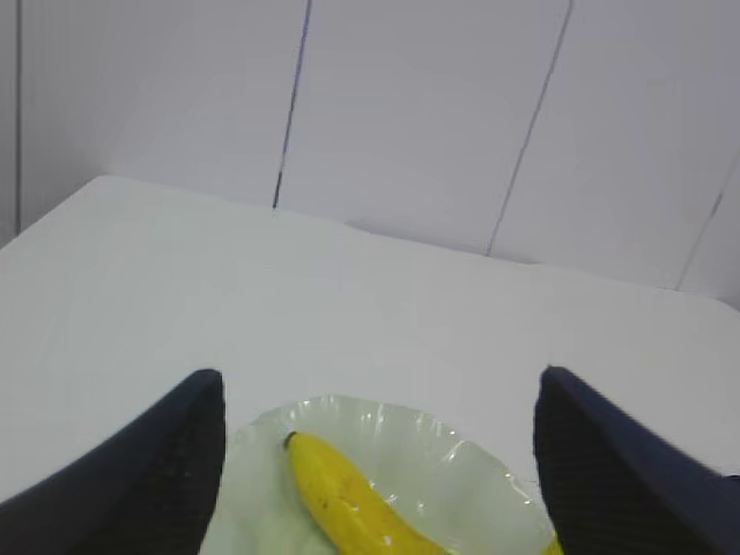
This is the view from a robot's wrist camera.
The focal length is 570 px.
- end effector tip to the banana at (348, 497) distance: 11 in
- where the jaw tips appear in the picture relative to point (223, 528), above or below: above
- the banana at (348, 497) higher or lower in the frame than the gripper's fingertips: lower
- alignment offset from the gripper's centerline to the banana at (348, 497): left: 1 in; down: 8 in
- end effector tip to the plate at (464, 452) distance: 13 in
